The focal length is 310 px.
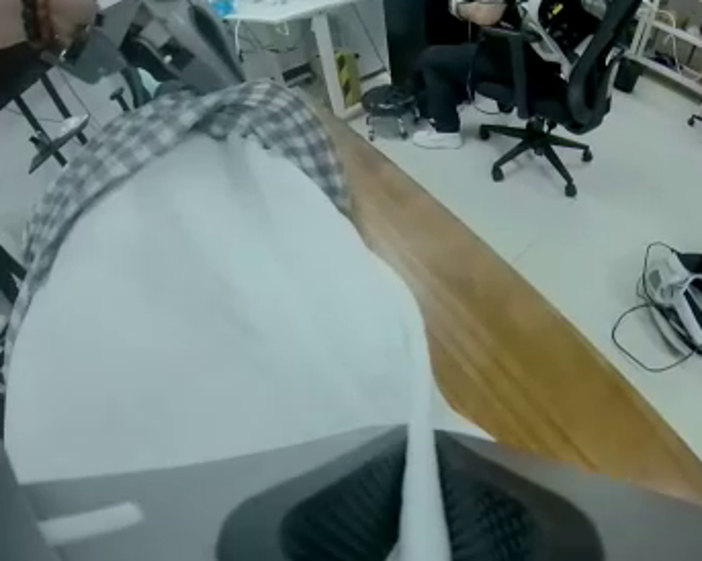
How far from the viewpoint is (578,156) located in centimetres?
136.2

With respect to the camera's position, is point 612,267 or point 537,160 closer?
point 612,267

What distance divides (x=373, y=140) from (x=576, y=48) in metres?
1.196

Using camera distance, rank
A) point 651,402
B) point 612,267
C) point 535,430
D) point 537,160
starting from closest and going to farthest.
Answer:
point 535,430 → point 651,402 → point 612,267 → point 537,160

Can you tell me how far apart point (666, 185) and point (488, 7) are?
1382mm

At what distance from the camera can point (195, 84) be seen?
0.236m

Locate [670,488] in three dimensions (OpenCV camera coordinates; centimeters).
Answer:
(26.0, 18.8, 14.6)

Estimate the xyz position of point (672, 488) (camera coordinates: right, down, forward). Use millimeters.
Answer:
(262, 189, 145)

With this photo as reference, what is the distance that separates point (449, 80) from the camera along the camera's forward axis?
1333 millimetres

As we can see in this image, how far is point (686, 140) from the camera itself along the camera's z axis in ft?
4.133

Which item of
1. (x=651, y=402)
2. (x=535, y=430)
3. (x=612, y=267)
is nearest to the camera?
(x=535, y=430)

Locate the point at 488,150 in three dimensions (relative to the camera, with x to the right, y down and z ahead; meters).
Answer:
(0.737, -0.736, 1.525)

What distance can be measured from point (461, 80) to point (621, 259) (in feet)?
3.710

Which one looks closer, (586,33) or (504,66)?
(586,33)

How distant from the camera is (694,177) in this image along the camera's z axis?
3.584 ft

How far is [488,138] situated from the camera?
1581 millimetres

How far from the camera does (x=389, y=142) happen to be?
1723 millimetres

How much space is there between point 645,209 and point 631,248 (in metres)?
0.331

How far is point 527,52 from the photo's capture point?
2.877 feet

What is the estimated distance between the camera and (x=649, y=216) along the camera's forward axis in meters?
1.053

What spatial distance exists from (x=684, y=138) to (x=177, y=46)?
2.818 metres

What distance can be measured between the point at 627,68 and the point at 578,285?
7.504 feet

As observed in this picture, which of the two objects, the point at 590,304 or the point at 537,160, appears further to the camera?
the point at 537,160
